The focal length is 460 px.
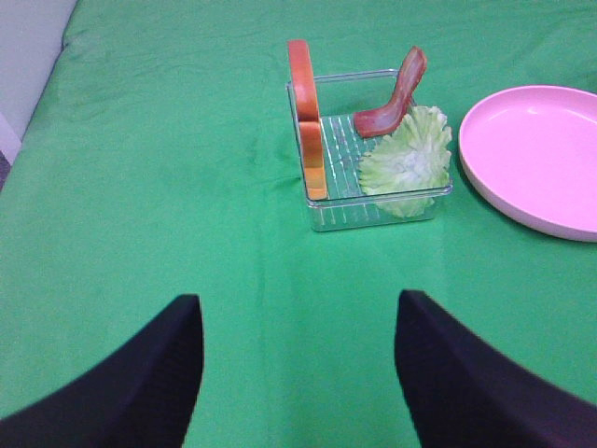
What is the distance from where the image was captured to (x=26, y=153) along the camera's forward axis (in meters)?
0.53

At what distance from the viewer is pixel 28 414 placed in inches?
2.67

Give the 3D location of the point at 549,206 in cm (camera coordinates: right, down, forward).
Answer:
(24.3, 0.3, 44.5)

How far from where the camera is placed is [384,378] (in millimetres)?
351

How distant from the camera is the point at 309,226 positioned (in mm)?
447

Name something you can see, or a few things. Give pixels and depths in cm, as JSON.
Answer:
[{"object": "bread", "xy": [307, 116], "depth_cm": 38.4}]

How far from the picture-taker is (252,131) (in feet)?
1.77

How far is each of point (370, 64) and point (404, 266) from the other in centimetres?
32.2

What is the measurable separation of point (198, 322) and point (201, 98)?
1.661ft

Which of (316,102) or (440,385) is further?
(316,102)

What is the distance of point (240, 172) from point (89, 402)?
16.99 inches

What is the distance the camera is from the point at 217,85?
60.2 cm

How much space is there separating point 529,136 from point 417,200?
183mm

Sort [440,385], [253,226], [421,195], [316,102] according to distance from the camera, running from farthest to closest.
[253,226]
[421,195]
[316,102]
[440,385]

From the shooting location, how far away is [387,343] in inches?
14.52

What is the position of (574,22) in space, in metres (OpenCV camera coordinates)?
(0.407, -0.265, 0.681)

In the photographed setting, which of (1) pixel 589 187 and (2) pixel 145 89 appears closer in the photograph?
(1) pixel 589 187

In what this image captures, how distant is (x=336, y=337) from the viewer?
373 millimetres
